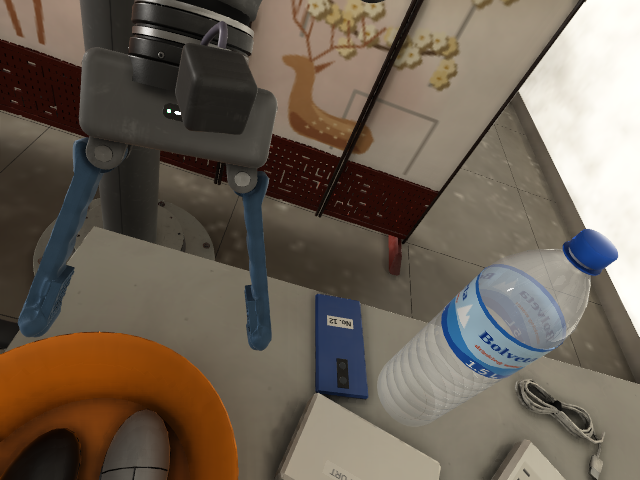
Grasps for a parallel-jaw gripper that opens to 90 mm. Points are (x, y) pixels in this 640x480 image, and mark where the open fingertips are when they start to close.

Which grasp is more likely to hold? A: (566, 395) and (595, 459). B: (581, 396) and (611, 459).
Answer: A

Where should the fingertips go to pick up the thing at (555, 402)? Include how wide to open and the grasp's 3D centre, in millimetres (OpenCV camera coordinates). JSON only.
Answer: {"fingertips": [[569, 437], [571, 401]], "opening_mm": 66, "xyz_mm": [378, 270, 608]}

